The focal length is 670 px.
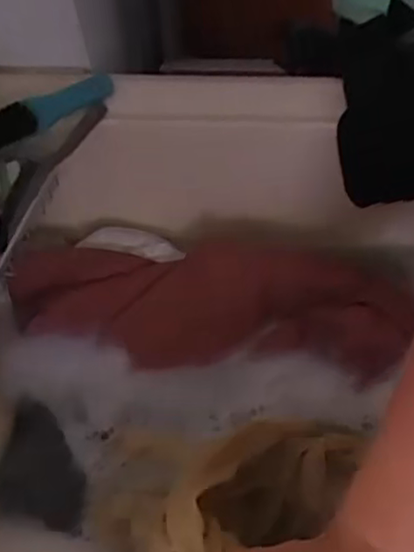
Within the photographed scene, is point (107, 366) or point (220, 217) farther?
point (220, 217)

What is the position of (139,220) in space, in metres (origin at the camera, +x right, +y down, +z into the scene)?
(-0.075, -0.061, 0.748)

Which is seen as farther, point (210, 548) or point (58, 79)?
point (58, 79)

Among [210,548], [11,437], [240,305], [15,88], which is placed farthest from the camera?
[15,88]

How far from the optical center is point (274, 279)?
0.680 meters

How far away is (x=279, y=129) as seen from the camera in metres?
0.657

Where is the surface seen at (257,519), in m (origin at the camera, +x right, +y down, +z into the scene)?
(0.040, 0.195, 0.527)

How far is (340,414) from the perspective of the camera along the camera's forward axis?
0.577m

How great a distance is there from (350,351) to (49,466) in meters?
0.284

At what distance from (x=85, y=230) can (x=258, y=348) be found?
0.252 m

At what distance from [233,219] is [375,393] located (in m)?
0.246

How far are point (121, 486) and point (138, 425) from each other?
0.200 feet

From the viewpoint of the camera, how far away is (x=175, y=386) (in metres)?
0.629

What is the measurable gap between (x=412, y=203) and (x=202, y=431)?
30.6cm

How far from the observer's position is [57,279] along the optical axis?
0.680m

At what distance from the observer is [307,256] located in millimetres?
711

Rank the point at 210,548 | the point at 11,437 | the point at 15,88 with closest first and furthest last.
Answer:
the point at 210,548
the point at 11,437
the point at 15,88

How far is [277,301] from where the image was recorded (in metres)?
0.661

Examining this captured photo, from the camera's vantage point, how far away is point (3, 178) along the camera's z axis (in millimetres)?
660

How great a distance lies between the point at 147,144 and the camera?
27.18 inches

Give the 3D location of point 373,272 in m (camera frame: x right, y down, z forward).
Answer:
(0.167, -0.004, 0.666)

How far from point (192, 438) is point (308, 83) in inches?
14.12

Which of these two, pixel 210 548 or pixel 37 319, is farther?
pixel 37 319
